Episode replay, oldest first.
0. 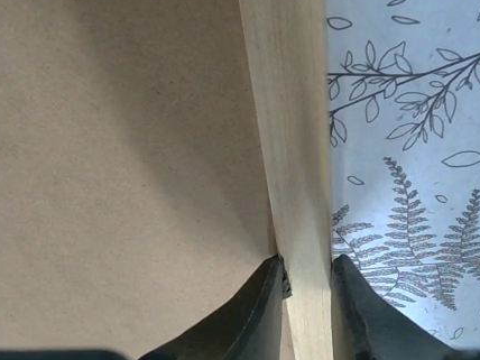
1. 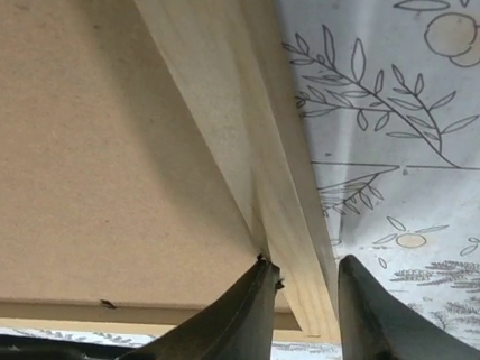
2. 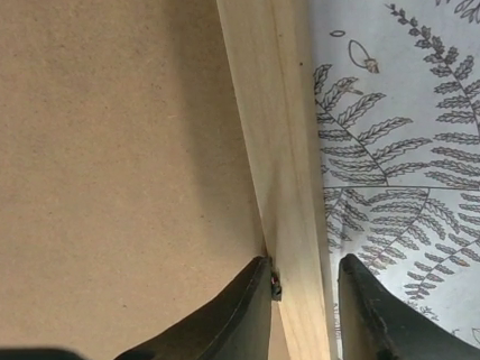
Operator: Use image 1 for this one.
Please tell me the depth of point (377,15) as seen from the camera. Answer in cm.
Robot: Roughly 8.2 cm
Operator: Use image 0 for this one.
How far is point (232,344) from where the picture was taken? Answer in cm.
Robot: Roughly 8.0 cm
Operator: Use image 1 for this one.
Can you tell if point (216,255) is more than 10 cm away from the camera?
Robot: Yes
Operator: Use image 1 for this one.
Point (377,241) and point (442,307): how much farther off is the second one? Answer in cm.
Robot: Roughly 3.6 cm
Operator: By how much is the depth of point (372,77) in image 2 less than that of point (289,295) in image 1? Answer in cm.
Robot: 5.0 cm
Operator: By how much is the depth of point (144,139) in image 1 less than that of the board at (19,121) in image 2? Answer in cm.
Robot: 2.4 cm
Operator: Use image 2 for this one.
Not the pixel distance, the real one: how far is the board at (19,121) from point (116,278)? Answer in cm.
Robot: Roughly 6.3 cm
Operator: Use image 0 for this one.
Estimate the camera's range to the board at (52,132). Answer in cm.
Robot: Roughly 13.0 cm
